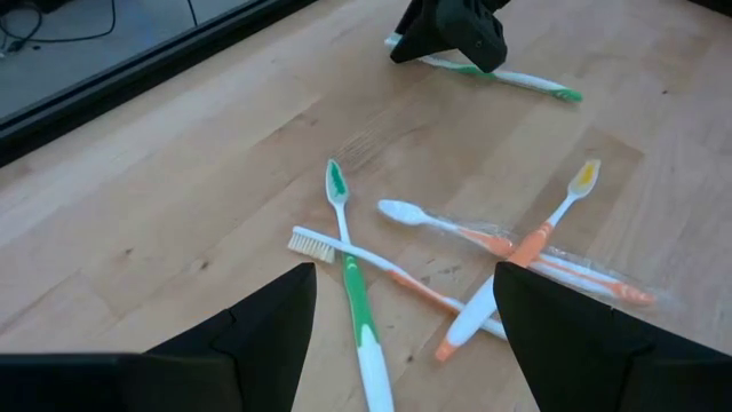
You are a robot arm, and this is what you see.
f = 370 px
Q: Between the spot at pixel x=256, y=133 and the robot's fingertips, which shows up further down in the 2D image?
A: The robot's fingertips.
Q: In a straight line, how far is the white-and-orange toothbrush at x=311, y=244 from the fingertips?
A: 141 millimeters.
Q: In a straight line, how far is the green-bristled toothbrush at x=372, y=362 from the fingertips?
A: 113 millimeters.
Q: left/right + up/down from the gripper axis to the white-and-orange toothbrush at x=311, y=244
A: Left 48 millimeters / down 49 millimeters.
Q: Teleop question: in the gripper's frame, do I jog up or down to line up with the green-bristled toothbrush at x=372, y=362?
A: Down.
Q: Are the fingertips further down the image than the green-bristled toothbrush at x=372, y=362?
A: No.
